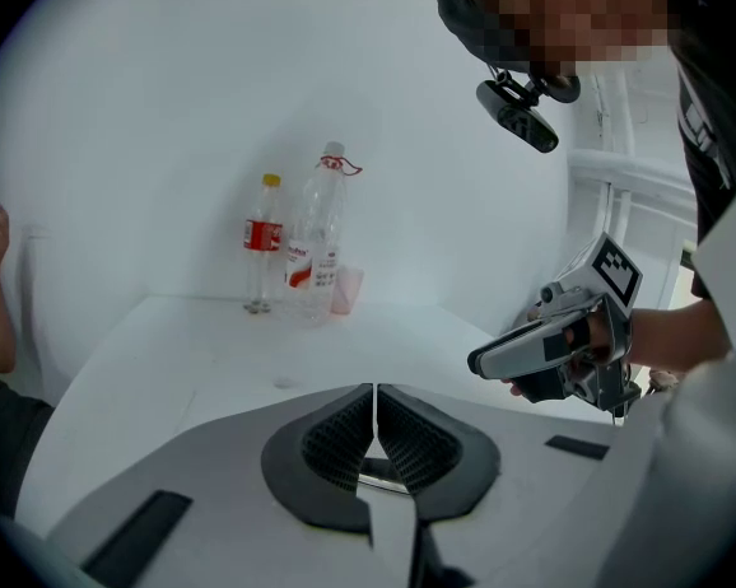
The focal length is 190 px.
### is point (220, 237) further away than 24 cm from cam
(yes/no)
Yes.

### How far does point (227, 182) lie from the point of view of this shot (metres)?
Around 0.292 m.

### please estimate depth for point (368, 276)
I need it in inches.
Around 19.6 in.

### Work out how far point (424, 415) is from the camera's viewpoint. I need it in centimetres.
Around 7.2 cm.

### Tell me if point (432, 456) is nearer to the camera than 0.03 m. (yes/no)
No.

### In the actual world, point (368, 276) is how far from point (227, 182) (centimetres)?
Around 38.0 cm.

